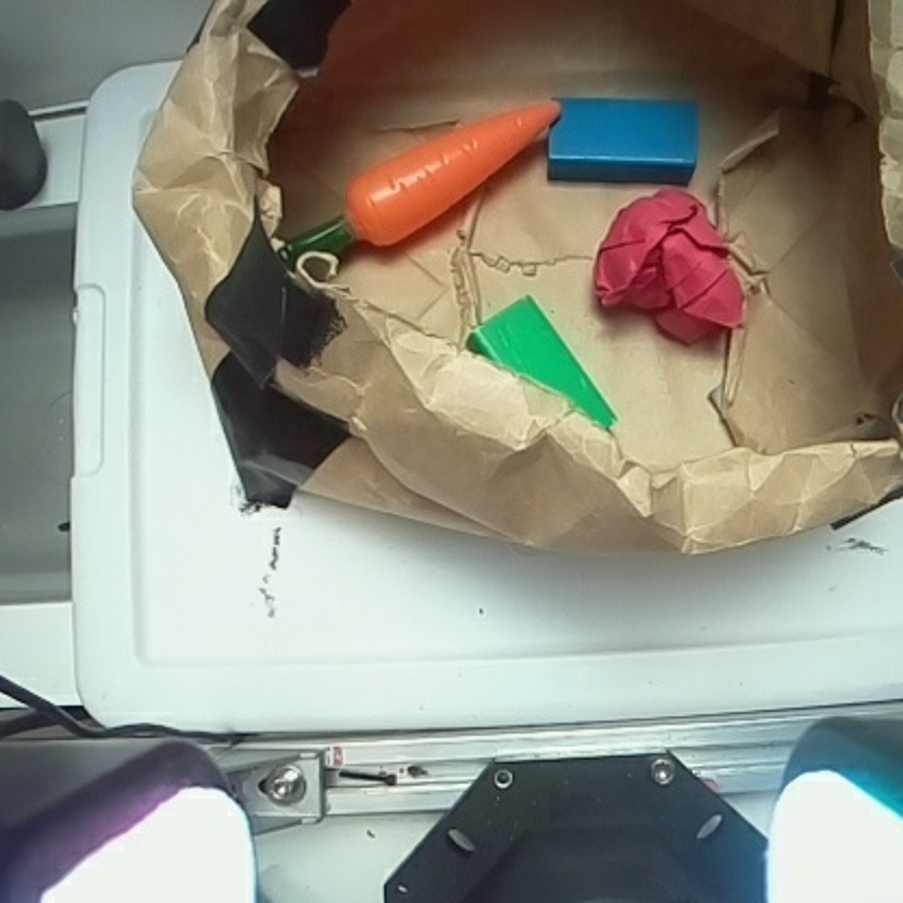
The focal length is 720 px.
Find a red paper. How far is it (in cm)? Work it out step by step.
Location: (660, 261)
Edge pixels: (597, 295), (727, 247)
Apparent span = sqrt((727 - 597)^2 + (295 - 247)^2) = 139 px
Real span ≈ 5.2 cm
Depth = focal length * real span / apparent span = 720 * 5.2 / 139 = 26.9 cm
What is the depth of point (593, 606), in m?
0.302
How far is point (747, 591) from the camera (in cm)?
30.2
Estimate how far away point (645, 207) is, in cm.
26.8
